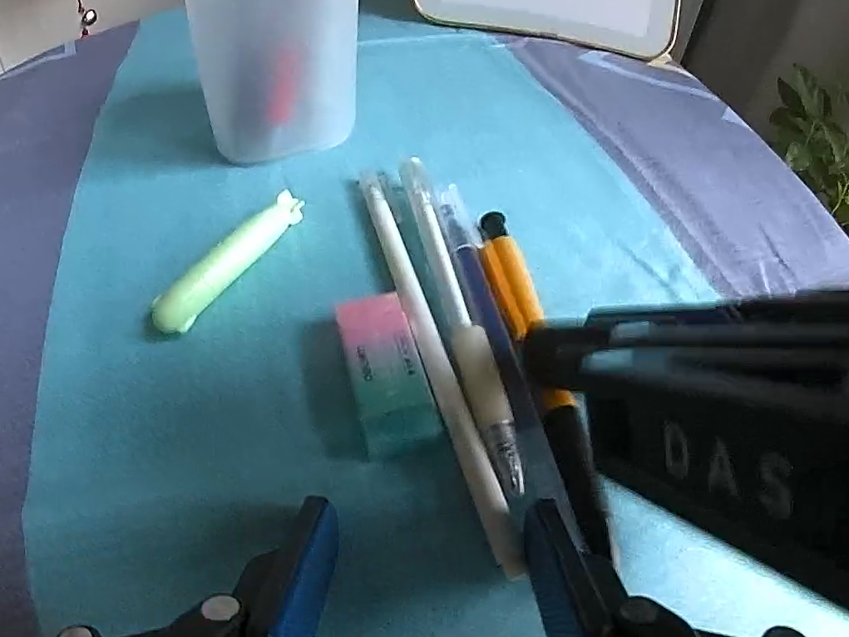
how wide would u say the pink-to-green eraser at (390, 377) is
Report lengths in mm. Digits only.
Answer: 19
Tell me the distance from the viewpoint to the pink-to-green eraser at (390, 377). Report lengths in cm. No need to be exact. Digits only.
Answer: 13
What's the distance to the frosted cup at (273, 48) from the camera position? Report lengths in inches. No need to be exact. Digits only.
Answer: 6
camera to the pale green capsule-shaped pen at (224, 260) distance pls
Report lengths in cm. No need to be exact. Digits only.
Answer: 15
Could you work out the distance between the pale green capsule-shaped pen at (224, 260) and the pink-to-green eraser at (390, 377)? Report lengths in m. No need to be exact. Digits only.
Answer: 0.07
